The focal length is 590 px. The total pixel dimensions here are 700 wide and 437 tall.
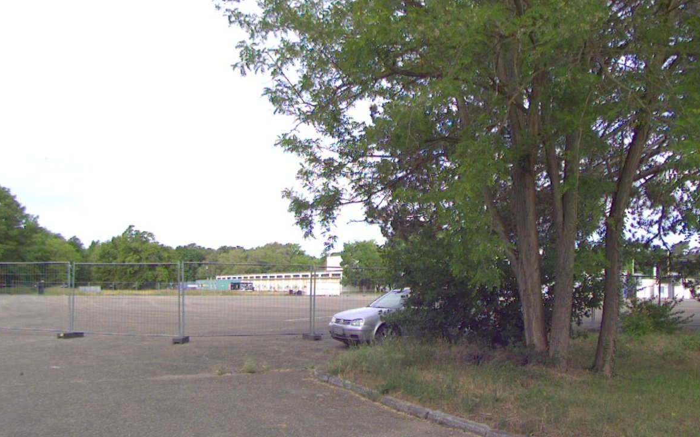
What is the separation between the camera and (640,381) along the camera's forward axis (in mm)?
7794

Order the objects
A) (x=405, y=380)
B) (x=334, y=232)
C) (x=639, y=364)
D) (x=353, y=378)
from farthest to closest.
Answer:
1. (x=334, y=232)
2. (x=639, y=364)
3. (x=353, y=378)
4. (x=405, y=380)

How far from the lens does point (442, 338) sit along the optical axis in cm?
1060

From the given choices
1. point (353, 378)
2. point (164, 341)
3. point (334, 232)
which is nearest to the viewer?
point (353, 378)

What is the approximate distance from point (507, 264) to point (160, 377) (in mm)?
5848

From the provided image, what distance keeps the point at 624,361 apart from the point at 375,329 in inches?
179

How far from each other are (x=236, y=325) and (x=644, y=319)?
12681mm

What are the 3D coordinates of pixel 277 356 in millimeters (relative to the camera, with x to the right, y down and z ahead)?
(-1481, 2684, 11795)

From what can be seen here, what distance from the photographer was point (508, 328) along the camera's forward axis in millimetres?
10282

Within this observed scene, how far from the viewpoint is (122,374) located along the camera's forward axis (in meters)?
9.33

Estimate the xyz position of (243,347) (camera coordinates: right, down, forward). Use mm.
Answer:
(-2371, 2735, 12895)

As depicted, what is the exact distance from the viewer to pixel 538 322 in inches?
361

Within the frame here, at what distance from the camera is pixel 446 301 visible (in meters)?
11.8

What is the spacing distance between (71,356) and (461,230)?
8.20 metres

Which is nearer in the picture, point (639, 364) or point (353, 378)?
point (353, 378)

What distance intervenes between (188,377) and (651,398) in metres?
6.51

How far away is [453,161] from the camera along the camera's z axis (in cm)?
582

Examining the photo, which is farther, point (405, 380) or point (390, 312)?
point (390, 312)

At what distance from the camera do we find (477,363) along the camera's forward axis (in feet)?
29.6

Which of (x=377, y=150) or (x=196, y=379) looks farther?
(x=377, y=150)

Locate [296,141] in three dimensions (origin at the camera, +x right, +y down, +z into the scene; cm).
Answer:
(-88, -120, 982)

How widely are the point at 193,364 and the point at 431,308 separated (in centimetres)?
485

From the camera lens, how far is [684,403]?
6739mm
